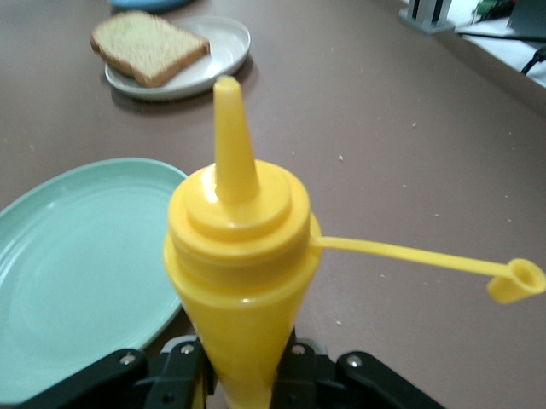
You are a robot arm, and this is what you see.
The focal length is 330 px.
* **more remote of pixel (464, 101) and pixel (327, 209):** Pixel (464, 101).
* **farther from lens, pixel (439, 354) or pixel (359, 258):** Pixel (359, 258).
* **dist pixel (159, 72) to pixel (359, 258):** 34.6 cm.
* **pixel (259, 390) camera distance:** 12.2 cm.
* **sensor-to-pixel (68, 274) distance:** 25.6 cm.
* **true distance pixel (68, 274) to pixel (464, 101):** 40.5 cm.
* **dist pixel (259, 390) to pixel (327, 209):** 17.3 cm.
* **depth to pixel (159, 72):** 42.0 cm.
